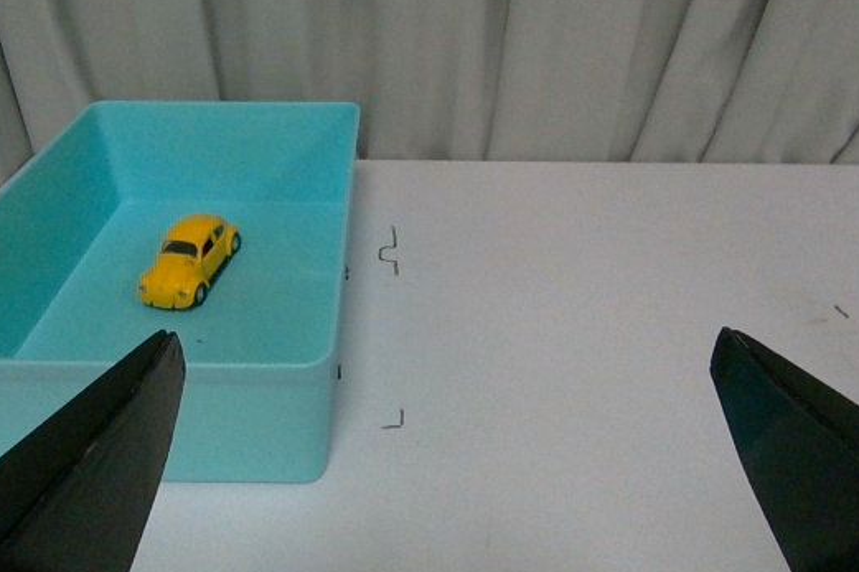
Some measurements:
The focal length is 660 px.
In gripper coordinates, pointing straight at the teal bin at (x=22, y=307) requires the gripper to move down.
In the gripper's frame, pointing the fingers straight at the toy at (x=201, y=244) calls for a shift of 5.5 inches to the left and 8.0 inches down.
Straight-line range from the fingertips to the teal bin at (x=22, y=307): 17.2 inches.
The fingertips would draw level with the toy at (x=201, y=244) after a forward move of 12.9 inches.
